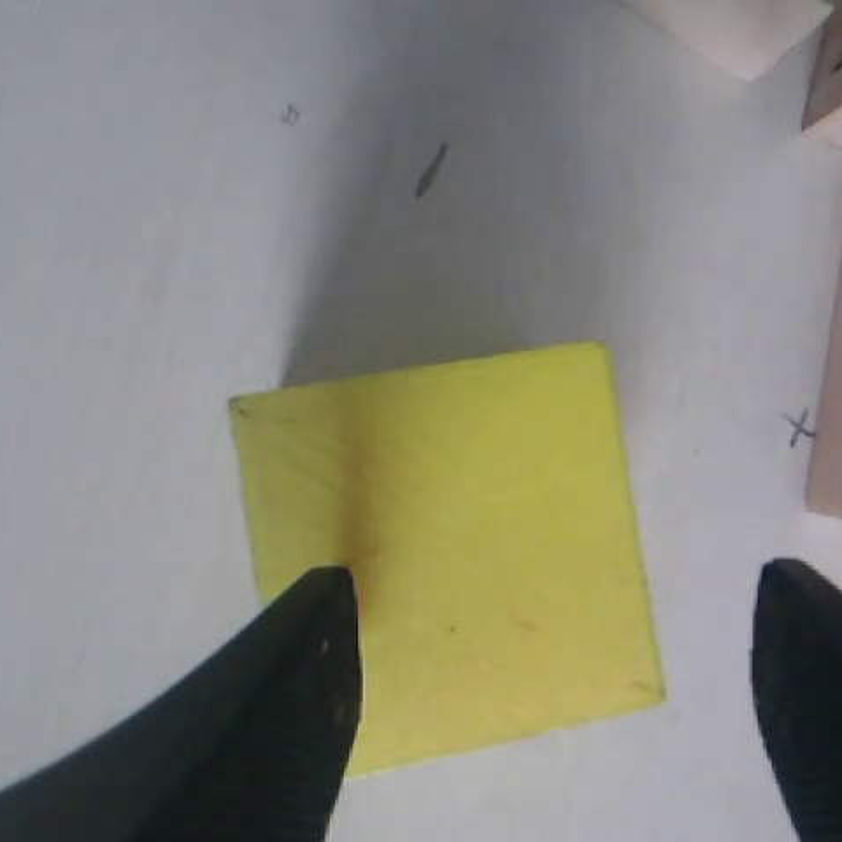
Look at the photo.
After a 40 mm push forward along its pointing axis, is the end effector still shy of the yellow cube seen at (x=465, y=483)? Answer yes or no.
no
With depth held fixed, what translation aligns the gripper with the yellow cube? I need it in millimetres. Reply in plain English.
Just 14 mm left and 12 mm up.
